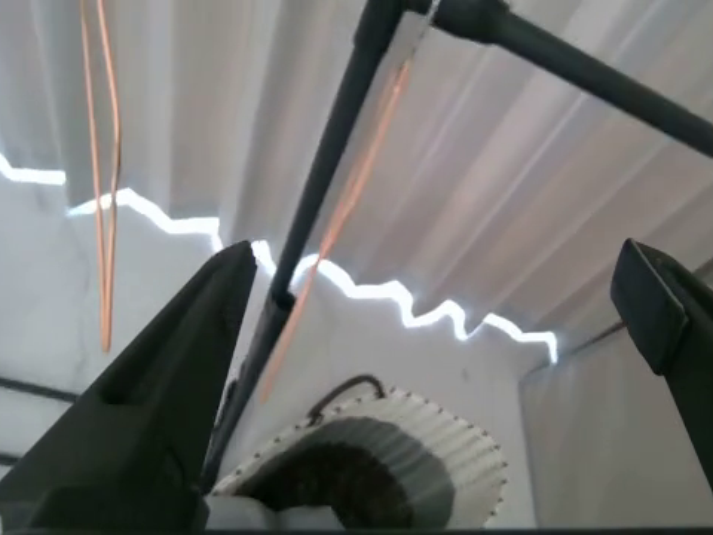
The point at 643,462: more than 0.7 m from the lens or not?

yes

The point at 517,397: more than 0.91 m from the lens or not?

yes

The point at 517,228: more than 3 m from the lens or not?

no

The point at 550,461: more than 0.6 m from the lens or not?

yes

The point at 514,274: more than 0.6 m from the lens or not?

yes

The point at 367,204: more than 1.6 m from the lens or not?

no

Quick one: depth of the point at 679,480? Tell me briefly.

The distance between the lens and the point at 679,480 is 0.99 m.

